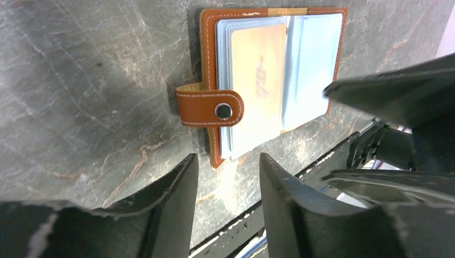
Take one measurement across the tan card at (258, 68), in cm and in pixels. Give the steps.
Real span ≈ 8.7 cm
Edge pixels: (258, 27), (258, 144)
Apparent span = 144 − 27 = 117 px
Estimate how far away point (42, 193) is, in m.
0.112
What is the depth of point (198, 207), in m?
0.188
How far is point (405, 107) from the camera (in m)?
0.152
